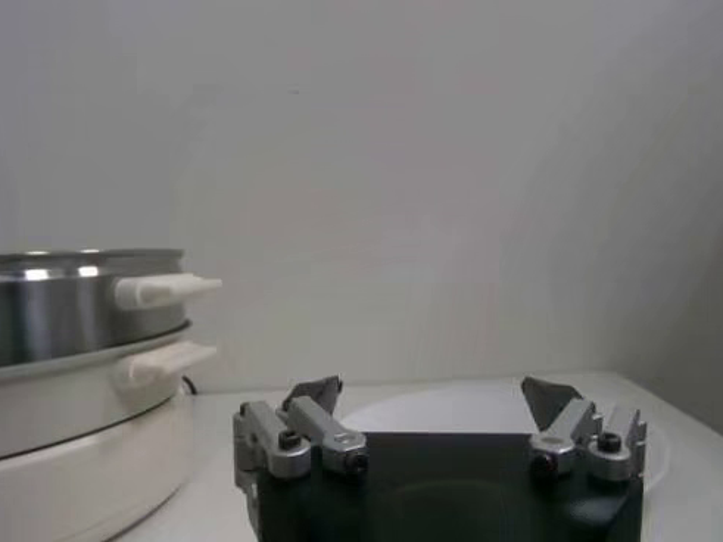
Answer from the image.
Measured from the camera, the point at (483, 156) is 29.4 in away.
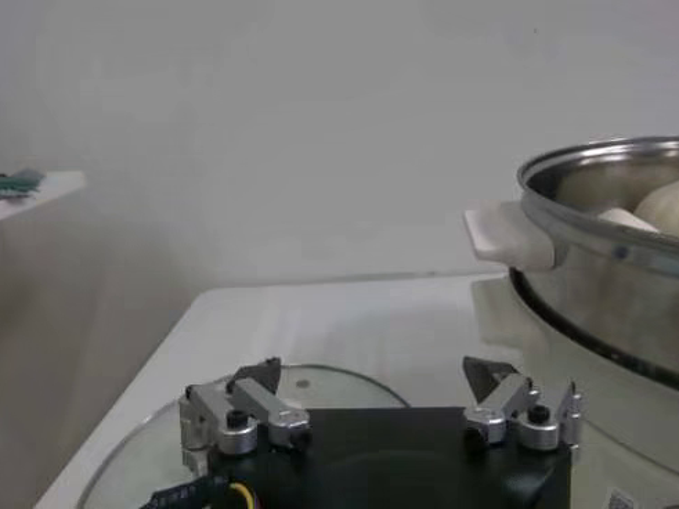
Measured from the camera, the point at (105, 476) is 15.3 in away.
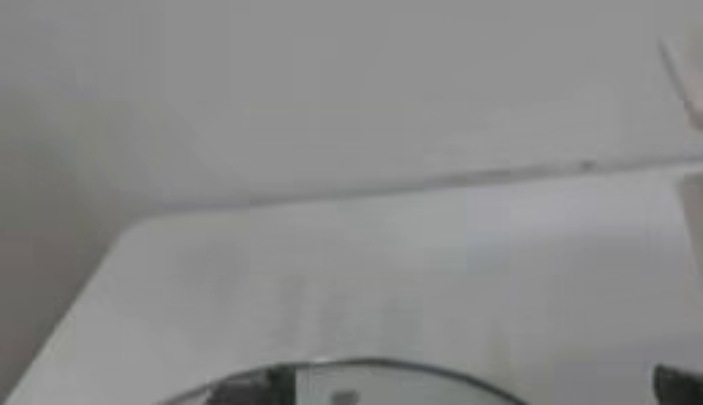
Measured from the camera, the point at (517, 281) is 21.6 in away.
